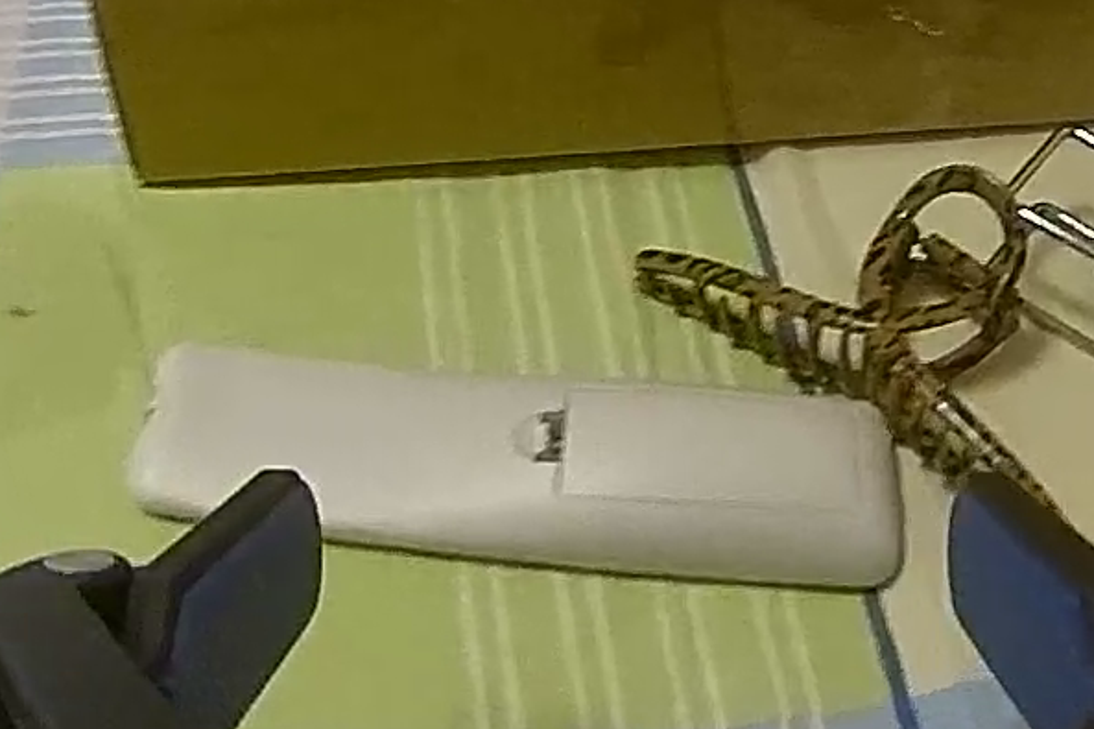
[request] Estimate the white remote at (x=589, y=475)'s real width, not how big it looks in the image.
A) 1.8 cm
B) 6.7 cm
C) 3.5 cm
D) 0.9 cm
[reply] C) 3.5 cm
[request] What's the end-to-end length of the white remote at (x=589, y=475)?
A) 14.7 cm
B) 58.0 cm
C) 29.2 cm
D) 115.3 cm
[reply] A) 14.7 cm
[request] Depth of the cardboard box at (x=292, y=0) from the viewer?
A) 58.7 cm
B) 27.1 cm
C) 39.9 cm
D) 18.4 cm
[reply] B) 27.1 cm
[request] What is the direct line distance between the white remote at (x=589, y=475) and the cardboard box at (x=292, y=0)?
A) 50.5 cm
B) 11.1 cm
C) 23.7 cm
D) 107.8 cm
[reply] B) 11.1 cm
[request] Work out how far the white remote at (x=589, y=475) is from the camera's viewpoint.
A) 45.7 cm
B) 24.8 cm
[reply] B) 24.8 cm
